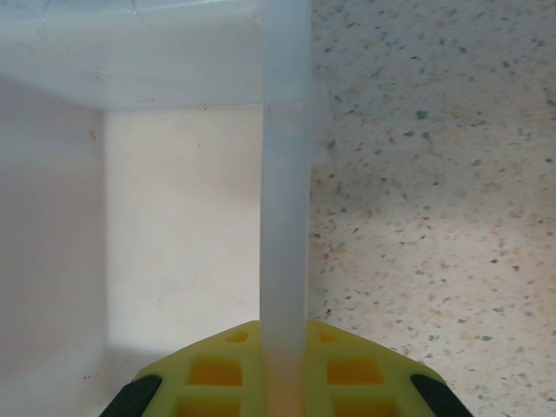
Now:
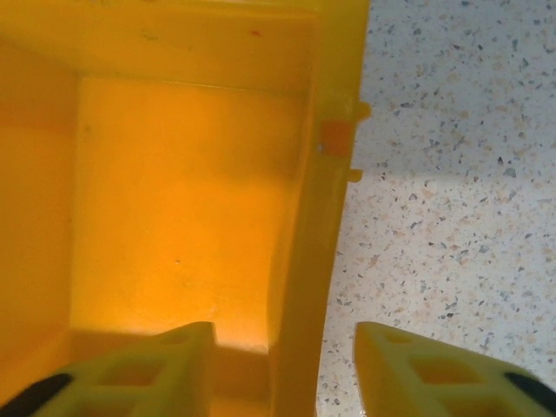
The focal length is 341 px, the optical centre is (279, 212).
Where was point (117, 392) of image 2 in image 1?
on the gripper
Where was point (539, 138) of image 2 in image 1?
out of view
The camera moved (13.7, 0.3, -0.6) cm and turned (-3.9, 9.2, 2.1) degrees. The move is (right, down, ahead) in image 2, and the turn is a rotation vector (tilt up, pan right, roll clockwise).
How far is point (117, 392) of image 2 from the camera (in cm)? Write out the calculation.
Same point in image 1: it moves with the camera, so can't triangulate
Estimated depth: about 5.8 cm
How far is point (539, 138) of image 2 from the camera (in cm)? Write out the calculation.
Same point in image 1: out of view, so can't triangulate
Estimated depth: about 14.6 cm
